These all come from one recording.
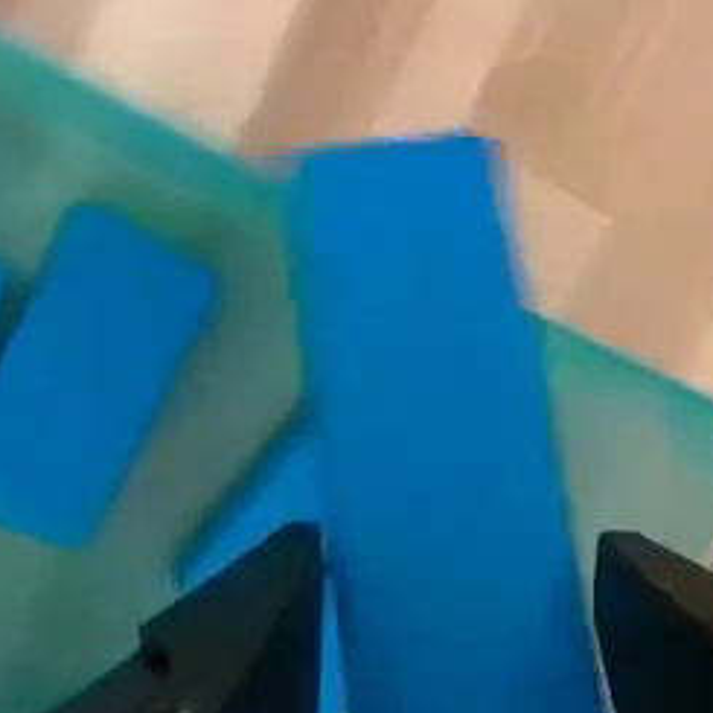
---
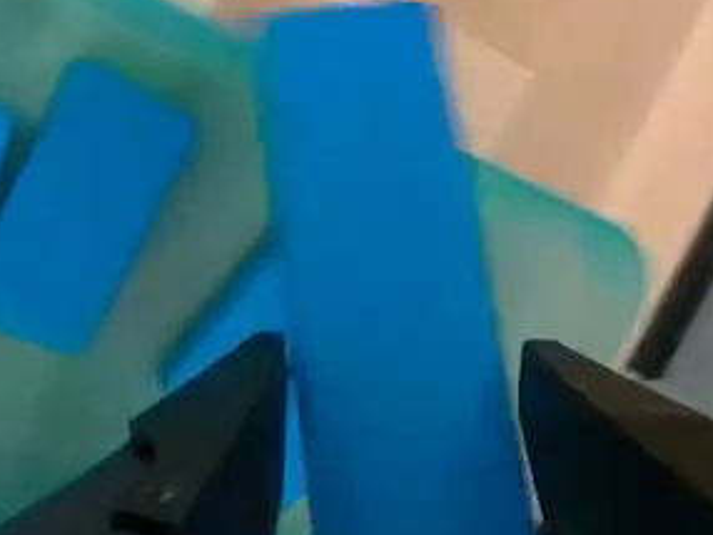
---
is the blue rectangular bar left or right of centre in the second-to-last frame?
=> left
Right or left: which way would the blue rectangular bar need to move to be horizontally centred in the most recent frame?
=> right
